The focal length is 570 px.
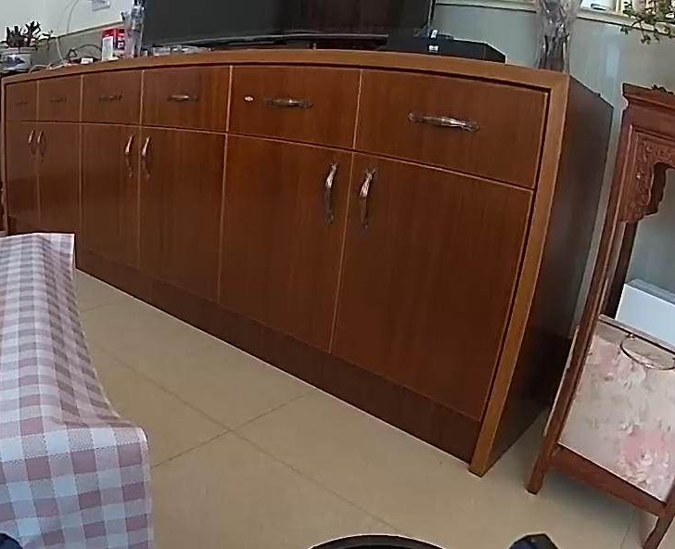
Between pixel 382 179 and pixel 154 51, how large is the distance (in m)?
1.24

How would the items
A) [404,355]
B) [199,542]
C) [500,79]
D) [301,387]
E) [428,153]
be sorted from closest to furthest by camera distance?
[199,542]
[500,79]
[428,153]
[404,355]
[301,387]

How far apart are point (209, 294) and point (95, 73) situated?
866mm

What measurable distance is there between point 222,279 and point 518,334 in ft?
2.58

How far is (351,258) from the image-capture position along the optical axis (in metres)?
1.19

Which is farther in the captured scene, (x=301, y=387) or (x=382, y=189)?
(x=301, y=387)

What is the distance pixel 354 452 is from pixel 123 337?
29.21 inches

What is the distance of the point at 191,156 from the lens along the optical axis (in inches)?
57.12

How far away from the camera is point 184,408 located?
1.17 m

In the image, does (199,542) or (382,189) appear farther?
(382,189)

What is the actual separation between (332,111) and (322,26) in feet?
1.47

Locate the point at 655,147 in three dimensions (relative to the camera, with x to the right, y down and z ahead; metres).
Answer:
(0.519, -0.224, 0.812)

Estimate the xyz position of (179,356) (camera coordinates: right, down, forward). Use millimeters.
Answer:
(-400, 204, 1395)

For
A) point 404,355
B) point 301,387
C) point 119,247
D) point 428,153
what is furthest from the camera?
point 119,247

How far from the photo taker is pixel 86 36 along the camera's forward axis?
2.29 meters

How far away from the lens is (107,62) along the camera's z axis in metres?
1.62

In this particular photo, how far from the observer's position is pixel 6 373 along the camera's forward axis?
0.35 meters

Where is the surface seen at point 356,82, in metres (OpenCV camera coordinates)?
(0.045, -0.389, 1.111)

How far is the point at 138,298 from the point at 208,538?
42.63 inches

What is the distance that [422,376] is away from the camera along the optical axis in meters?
1.13

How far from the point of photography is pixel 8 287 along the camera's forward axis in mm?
514

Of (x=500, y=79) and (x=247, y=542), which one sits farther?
(x=500, y=79)

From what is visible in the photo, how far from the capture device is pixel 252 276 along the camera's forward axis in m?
1.39
